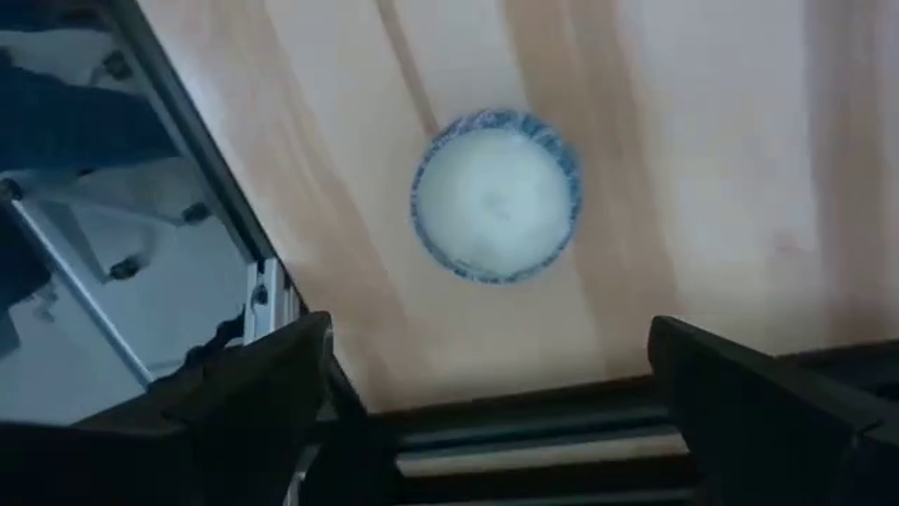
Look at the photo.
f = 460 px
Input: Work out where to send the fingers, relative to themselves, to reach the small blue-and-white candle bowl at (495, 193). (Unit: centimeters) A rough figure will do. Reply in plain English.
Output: 1 cm to the right, 1 cm up and 8 cm forward from the fingertips.
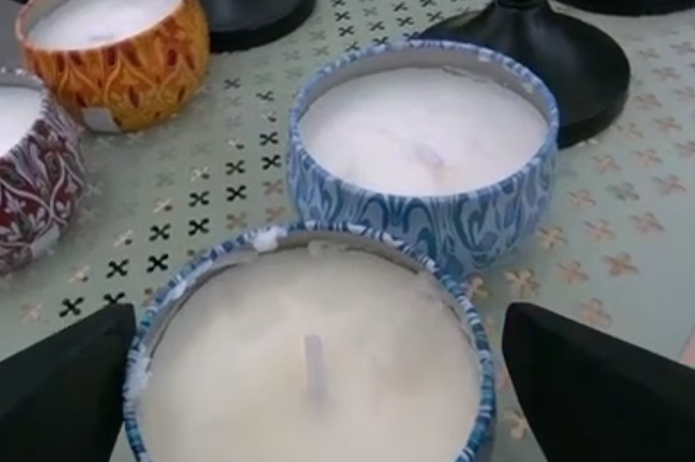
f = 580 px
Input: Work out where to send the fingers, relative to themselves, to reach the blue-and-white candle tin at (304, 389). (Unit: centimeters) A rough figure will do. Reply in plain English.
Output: 0 cm to the left, 1 cm down and 1 cm back from the fingertips.
